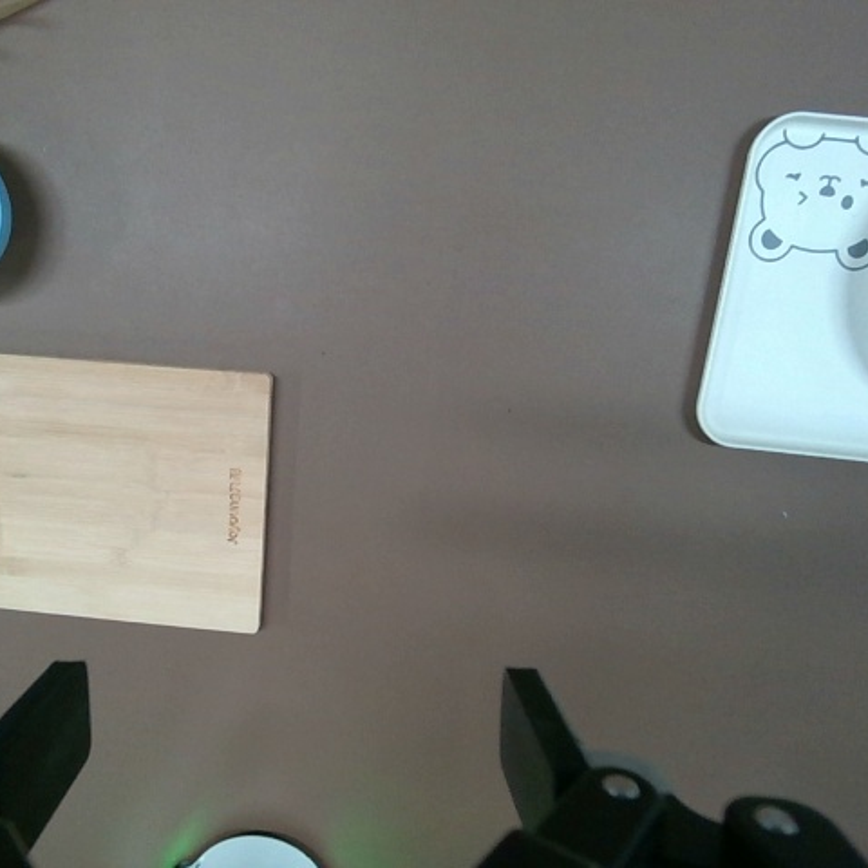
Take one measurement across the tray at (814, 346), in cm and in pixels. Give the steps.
Actual size ≈ 27.1 cm
Opposite edges: (802, 455), (832, 115)
Size in the image = √((832 − 802)² + (455 − 115)²) = 341 px
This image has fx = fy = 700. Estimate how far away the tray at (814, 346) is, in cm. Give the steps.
Distance from the camera = focal length × actual size / size in the image = 700 × 27.1 / 341 = 55.6 cm
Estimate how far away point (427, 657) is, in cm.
64.9
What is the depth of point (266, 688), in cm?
66.4
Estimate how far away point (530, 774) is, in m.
0.126
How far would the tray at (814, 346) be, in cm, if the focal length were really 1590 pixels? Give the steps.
Distance from the camera = focal length × actual size / size in the image = 1590 × 27.1 / 341 = 126.4 cm
